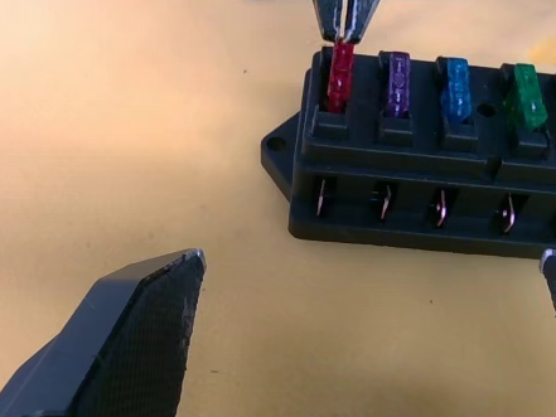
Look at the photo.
Compute the depth of point 351,253 in camera coordinates. -> About 14 cm
Can the camera see the red fuse right now? -> Yes
